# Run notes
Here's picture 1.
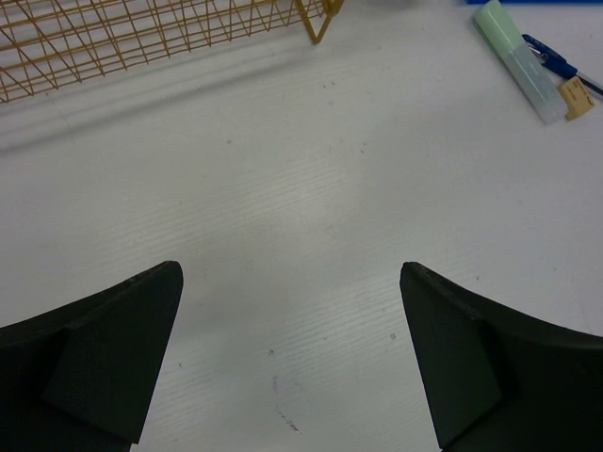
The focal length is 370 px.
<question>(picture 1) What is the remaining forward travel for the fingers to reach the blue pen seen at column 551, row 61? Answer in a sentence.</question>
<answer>Projected onto the approach axis, the distance from the fingertips to the blue pen seen at column 551, row 61 comes to 24.1 centimeters.</answer>
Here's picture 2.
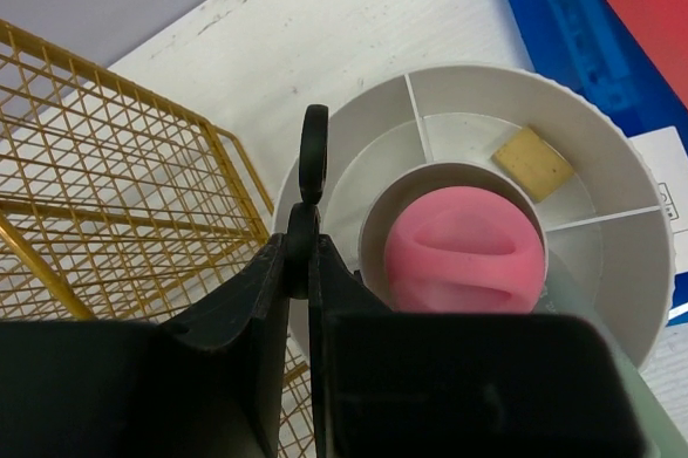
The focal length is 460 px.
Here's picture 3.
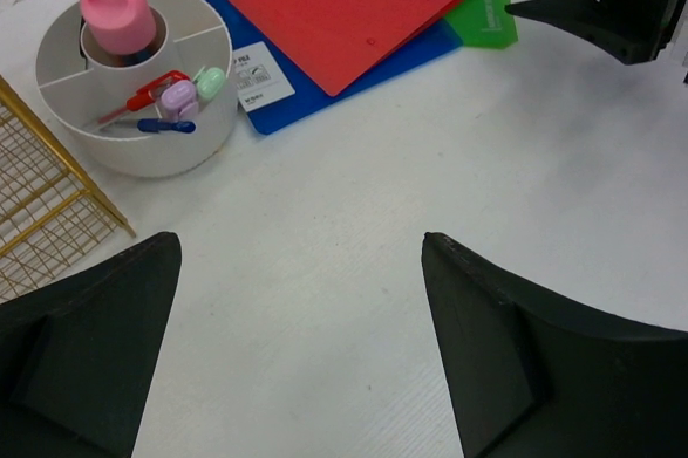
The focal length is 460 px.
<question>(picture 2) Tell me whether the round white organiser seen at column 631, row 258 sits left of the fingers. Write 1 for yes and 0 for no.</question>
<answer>0</answer>
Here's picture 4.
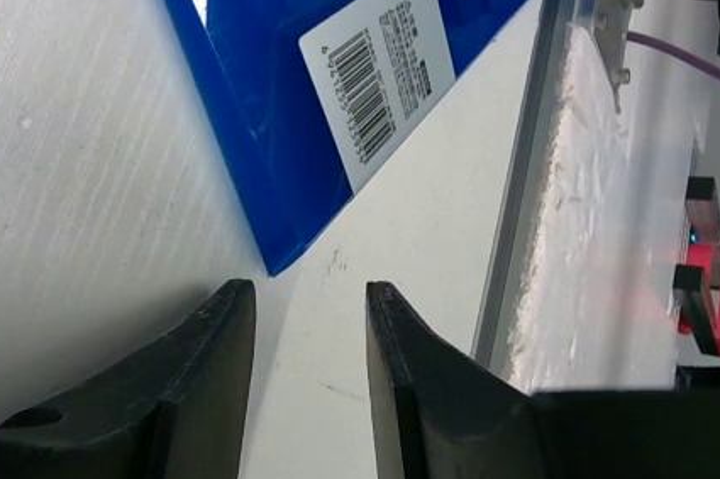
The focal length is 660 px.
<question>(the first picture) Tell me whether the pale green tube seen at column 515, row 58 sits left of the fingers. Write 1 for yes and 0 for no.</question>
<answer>0</answer>
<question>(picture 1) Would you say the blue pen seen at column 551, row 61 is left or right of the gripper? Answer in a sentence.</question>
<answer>Compared with the jaws, the blue pen seen at column 551, row 61 is off to the right.</answer>
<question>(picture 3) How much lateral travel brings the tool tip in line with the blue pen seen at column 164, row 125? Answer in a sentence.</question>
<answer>The arm's lateral step to align the jaws with the blue pen seen at column 164, row 125 is 9.6 centimeters left.</answer>
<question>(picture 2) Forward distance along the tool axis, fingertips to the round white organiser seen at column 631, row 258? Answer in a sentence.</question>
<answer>Moving straight along its axis, the tool tip reaches the level of the round white organiser seen at column 631, row 258 after 0.5 centimeters.</answer>
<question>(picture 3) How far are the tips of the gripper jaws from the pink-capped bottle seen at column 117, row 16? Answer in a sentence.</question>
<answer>Distance from the claw tips to the pink-capped bottle seen at column 117, row 16 is estimated at 23.0 centimeters.</answer>
